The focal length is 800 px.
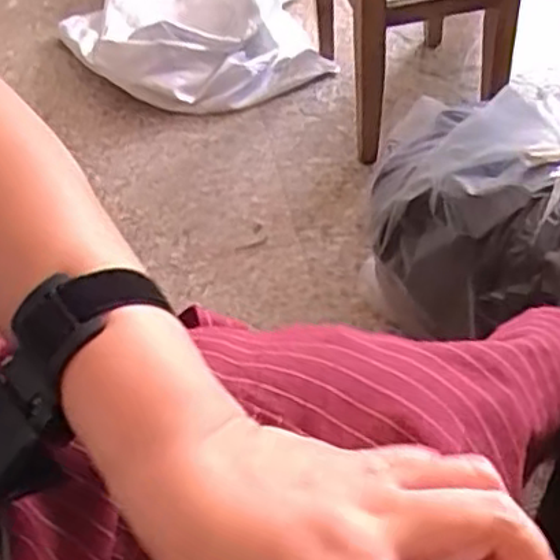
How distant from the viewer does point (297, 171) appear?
3.855ft

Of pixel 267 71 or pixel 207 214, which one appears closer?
pixel 207 214

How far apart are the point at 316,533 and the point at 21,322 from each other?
14.9cm

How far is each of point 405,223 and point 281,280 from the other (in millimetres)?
294

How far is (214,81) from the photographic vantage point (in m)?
1.27

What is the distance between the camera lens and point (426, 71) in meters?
1.32

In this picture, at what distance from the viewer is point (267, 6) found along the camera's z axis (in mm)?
1320

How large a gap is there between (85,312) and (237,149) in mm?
936

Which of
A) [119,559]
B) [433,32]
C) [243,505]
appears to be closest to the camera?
[243,505]

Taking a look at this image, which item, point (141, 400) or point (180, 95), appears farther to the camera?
point (180, 95)

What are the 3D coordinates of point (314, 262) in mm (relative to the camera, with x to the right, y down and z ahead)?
(45, -24, 1060)

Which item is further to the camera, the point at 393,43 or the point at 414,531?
the point at 393,43

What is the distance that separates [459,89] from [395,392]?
1031 millimetres

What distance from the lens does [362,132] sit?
1.15 m

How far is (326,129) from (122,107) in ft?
1.15

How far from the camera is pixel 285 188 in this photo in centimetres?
115.8

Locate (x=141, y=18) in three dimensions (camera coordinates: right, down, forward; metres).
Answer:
(-0.237, -0.448, 1.364)

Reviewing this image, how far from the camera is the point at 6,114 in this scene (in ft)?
1.20

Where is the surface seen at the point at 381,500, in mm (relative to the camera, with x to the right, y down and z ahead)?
(36, 79, 292)

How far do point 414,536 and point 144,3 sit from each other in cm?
126.4

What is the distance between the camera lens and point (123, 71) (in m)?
1.21

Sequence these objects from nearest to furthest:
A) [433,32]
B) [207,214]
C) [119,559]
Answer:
1. [119,559]
2. [207,214]
3. [433,32]

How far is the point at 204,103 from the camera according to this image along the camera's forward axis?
4.132 ft
